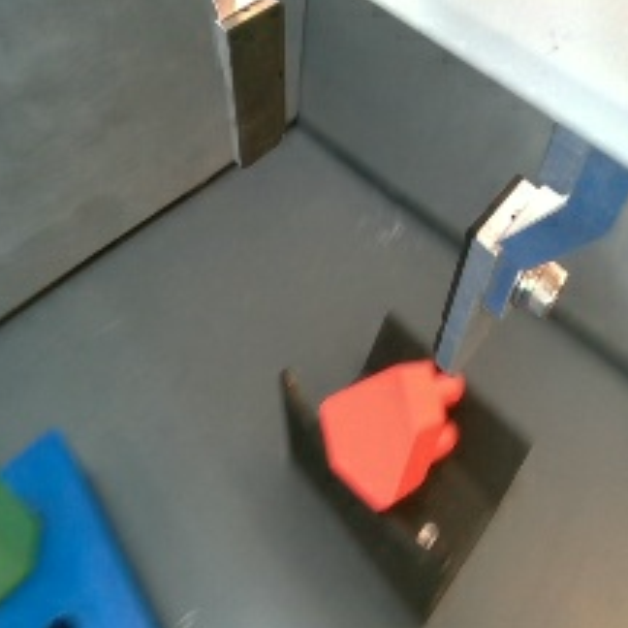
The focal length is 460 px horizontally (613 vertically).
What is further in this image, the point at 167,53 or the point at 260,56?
the point at 167,53

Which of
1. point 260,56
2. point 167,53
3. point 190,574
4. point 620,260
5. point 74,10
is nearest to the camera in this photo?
point 260,56

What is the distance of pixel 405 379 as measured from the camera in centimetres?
22.7

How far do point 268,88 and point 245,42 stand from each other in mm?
15

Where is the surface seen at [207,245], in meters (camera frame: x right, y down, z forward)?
(-0.103, -0.050, 0.446)

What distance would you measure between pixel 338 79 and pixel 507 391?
0.319 meters

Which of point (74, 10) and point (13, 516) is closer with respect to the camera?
point (13, 516)

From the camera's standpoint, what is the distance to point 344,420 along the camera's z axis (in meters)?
0.244

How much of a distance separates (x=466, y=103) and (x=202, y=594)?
15.09 inches

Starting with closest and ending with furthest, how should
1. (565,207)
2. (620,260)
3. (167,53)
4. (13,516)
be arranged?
(565,207) < (13,516) < (620,260) < (167,53)

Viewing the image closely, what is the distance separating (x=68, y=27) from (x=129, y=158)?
10.1cm

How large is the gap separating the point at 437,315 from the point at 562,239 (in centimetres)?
29.9

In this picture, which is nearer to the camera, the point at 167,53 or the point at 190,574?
the point at 190,574

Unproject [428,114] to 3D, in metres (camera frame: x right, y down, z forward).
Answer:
(0.113, -0.148, 0.450)

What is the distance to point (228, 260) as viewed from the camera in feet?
1.424

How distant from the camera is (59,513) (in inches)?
10.14

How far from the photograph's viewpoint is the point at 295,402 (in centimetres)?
27.0

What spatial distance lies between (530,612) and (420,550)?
99 mm

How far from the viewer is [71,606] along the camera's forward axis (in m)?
0.231

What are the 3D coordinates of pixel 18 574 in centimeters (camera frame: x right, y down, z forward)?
(-15.4, 10.2, 23.5)

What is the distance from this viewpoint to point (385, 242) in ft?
1.436

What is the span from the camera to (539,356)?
0.362 m

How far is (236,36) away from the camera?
0.142 m
